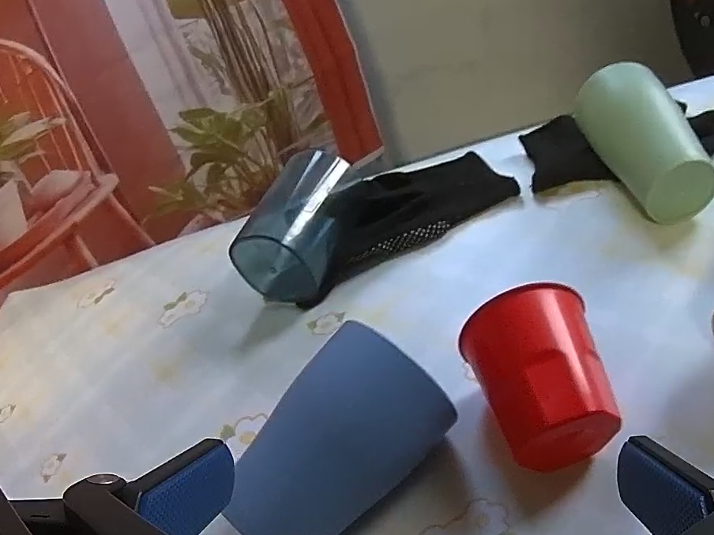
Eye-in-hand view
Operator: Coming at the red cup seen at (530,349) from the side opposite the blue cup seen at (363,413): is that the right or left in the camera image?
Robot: right
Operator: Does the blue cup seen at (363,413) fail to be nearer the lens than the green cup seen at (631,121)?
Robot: no
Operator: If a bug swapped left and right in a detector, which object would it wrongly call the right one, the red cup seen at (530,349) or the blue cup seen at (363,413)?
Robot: the blue cup
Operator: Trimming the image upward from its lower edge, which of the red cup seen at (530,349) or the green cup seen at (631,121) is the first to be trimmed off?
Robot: the red cup
